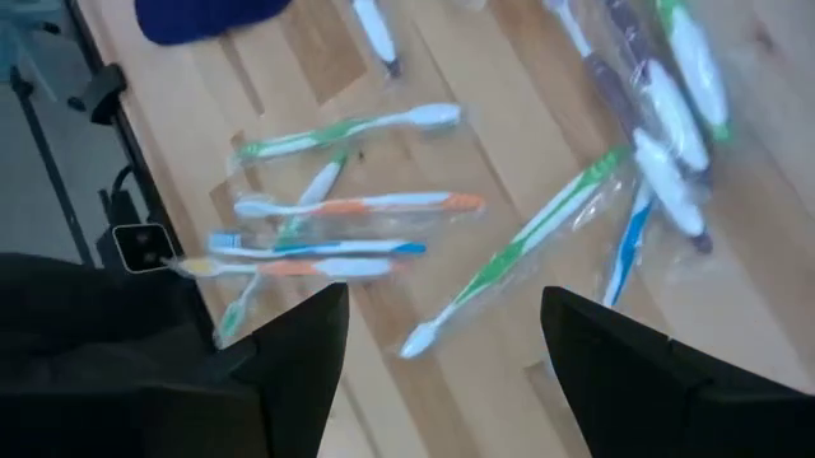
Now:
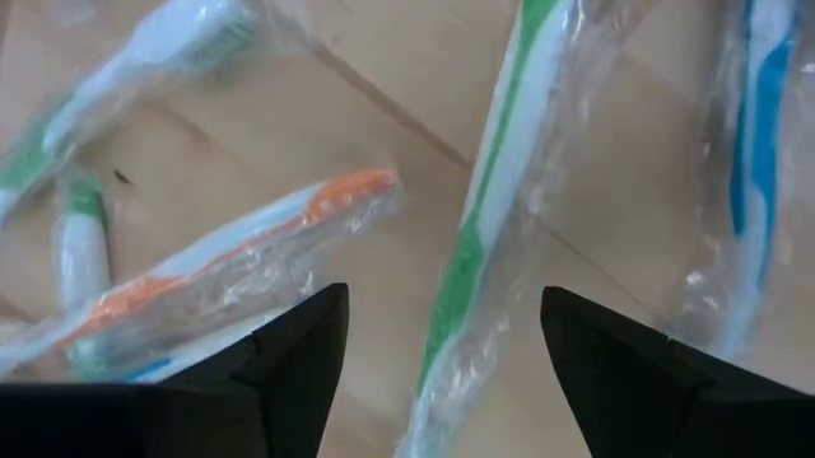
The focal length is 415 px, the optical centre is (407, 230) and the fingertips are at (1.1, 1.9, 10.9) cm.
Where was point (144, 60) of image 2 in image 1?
[409, 120]
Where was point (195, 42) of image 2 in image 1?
[432, 122]
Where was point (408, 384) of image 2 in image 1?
[445, 297]
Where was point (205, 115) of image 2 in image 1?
[415, 147]
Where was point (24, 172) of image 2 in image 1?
[327, 136]
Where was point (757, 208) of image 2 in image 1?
[618, 268]
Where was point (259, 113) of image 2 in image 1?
[438, 156]
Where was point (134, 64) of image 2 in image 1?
[404, 119]
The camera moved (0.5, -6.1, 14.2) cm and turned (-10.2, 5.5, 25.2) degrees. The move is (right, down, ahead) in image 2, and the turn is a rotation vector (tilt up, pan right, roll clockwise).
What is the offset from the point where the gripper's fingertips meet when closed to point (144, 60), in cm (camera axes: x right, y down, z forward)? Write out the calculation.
Match in image 1: (409, 120)
Lens distortion: small
Without the rotation = (409, 120) rotated by (10.2, -5.5, -25.2) degrees = (302, 57)
Shift in x = 302 − 144 = 158 px
Pixels from centre = 302 − 407 = -105 px
Depth = (focal length × move right − pixels from centre × move ahead) / shift = (415 × 0.5 − (-105) × 14.2) / 158 = (207.5 − (-1491)) / 158 = 1698.5 / 158 = 10.8 cm
Right of the camera = (x − centre x) × depth / focal length = (144 − 407) × 10.8 / 415 = -6.8 cm
Down from the camera = (y − centre y) × depth / focal length = (60 − 230) × 10.8 / 415 = -4.4 cm
From the fingertips = (right, down, depth) − fingertips = (-6.8, -4.4, 10.8) − (1.1, 1.9, 10.9) = (-7.9, -6.3, -0.1) cm
Between the fingers? no
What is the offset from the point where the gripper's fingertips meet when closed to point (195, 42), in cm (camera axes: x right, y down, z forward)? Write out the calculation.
Match in image 1: (432, 122)
Lens distortion: small
Without the rotation = (432, 122) rotated by (10.2, -5.5, -25.2) degrees = (325, 49)
Shift in x = 325 − 195 = 130 px
Pixels from centre = 325 − 407 = -82 px
Depth = (focal length × move right − pixels from centre × move ahead) / shift = (415 × 0.5 − (-82) × 14.2) / 130 = (207.5 − (-1164.4)) / 130 = 1371.9 / 130 = 10.6 cm
Right of the camera = (x − centre x) × depth / focal length = (195 − 407) × 10.6 / 415 = -5.4 cm
Down from the camera = (y − centre y) × depth / focal length = (42 − 230) × 10.6 / 415 = -4.8 cm
From the fingertips = (right, down, depth) − fingertips = (-5.4, -4.8, 10.6) − (1.1, 1.9, 10.9) = (-6.5, -6.7, -0.3) cm
Between the fingers? no
